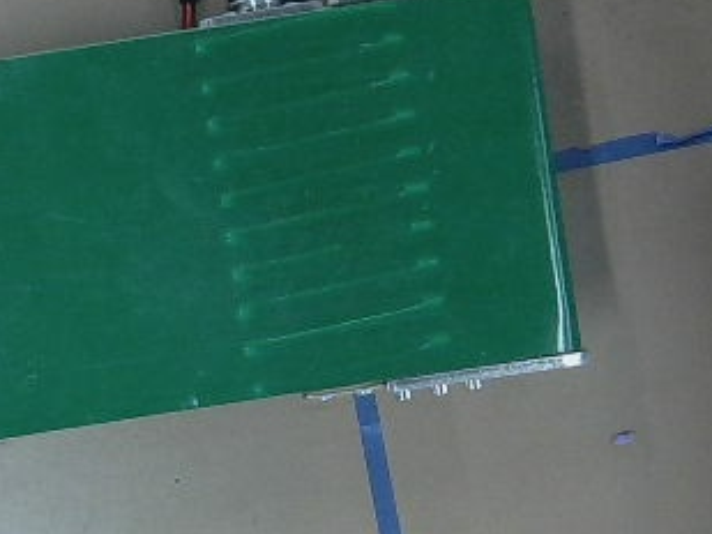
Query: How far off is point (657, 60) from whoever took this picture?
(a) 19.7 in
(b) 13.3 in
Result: a
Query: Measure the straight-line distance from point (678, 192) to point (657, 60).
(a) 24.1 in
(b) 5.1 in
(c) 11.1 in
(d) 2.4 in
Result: d
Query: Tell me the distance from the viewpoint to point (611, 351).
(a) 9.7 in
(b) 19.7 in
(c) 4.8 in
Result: b
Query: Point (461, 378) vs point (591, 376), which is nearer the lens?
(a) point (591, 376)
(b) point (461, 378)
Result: b
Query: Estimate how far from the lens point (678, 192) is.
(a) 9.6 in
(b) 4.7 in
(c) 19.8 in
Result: c
